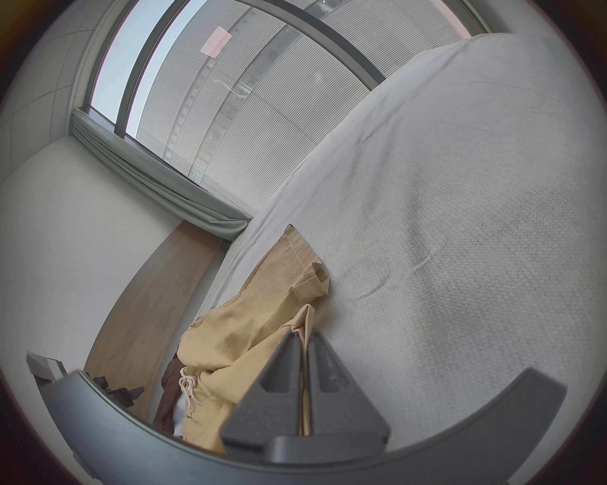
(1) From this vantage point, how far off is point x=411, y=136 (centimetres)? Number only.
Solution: 16.7
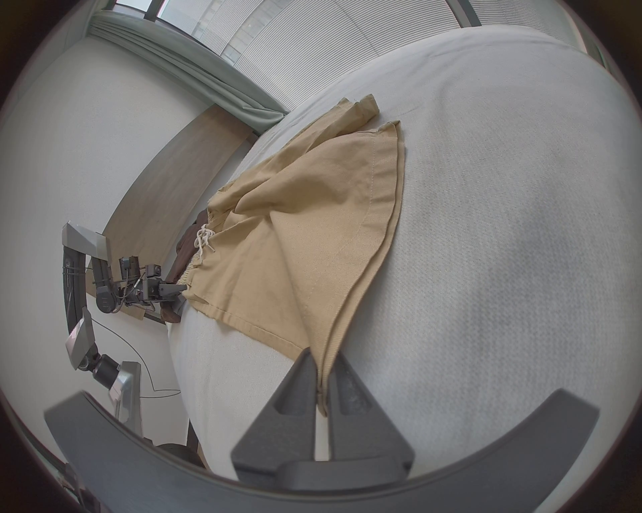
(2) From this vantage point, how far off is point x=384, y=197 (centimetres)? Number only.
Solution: 10.3
